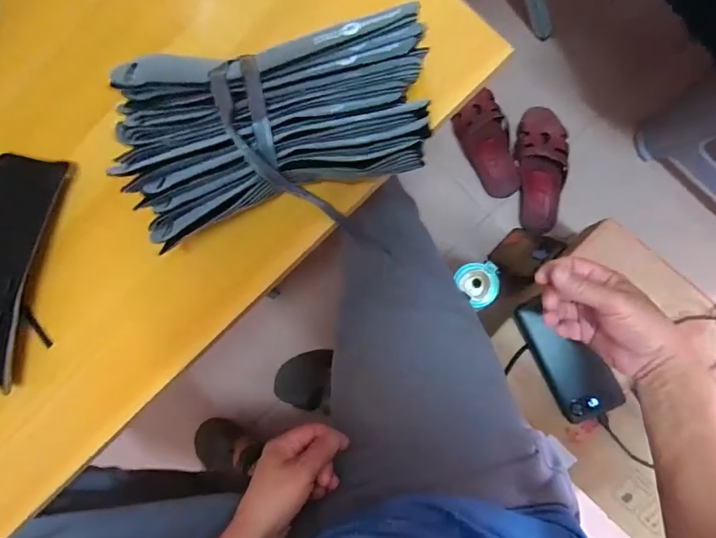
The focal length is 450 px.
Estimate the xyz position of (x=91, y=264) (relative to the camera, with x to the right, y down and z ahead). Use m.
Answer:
(-0.227, -0.004, 0.395)

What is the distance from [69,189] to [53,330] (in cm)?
12.4

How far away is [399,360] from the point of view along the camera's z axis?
0.50m

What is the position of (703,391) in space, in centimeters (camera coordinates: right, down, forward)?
(27.8, 9.8, 35.7)

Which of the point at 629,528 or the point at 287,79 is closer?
the point at 287,79

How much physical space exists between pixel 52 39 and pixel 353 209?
32.0 centimetres

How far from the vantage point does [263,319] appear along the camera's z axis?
88.0 cm

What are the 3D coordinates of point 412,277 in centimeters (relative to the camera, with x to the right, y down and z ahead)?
(6.0, 0.9, 50.1)

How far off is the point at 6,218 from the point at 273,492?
350mm

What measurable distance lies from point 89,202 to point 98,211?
1.3cm

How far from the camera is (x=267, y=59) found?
295 mm

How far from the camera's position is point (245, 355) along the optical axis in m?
0.88

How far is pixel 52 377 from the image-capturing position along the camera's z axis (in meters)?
0.40

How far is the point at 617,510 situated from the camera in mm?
549

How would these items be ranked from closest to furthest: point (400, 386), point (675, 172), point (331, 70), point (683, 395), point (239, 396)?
point (331, 70)
point (683, 395)
point (400, 386)
point (675, 172)
point (239, 396)

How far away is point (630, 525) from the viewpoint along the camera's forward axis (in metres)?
0.53

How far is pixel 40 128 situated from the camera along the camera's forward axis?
1.391 ft

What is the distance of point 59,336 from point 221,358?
45.9cm

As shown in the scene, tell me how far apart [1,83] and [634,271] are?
70.4cm

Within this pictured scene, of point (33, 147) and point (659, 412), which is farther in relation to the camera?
point (33, 147)

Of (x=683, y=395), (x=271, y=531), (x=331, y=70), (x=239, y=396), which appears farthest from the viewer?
(x=239, y=396)

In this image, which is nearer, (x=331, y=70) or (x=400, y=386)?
(x=331, y=70)

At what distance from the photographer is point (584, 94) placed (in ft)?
2.59
